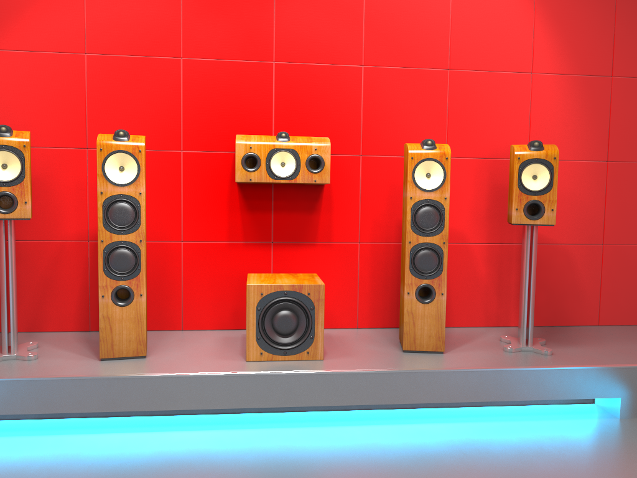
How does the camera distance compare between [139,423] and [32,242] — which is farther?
[32,242]

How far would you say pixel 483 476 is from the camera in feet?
6.62

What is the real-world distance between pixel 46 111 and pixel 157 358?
4.79 feet

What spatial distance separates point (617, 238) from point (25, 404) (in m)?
3.28

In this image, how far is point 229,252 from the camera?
10.2 ft

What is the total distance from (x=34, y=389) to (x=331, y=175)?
5.90ft

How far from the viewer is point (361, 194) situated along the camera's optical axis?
316 centimetres

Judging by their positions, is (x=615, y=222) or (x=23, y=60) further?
(x=615, y=222)

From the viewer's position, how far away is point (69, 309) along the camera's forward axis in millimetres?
3023

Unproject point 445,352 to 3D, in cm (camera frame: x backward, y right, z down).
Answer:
(-274, 63, 56)

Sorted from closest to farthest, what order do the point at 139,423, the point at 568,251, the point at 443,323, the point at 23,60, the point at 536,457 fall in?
the point at 536,457 < the point at 139,423 < the point at 443,323 < the point at 23,60 < the point at 568,251

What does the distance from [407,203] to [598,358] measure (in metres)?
1.20

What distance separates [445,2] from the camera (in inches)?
123

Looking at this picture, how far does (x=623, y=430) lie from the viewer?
2.45 meters

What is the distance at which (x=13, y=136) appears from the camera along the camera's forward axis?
2.43 metres

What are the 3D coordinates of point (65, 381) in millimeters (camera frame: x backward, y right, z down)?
(-2277, -1046, 589)

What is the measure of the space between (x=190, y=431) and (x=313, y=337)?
0.67 meters

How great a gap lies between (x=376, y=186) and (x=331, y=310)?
30.0 inches

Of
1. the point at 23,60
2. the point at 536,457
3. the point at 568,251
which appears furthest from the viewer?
the point at 568,251

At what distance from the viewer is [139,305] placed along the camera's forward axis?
8.33 feet

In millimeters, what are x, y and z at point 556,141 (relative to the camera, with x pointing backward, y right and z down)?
(-3265, 1408, -576)

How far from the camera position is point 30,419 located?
2466 mm

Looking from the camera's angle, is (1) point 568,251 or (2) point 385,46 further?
(1) point 568,251
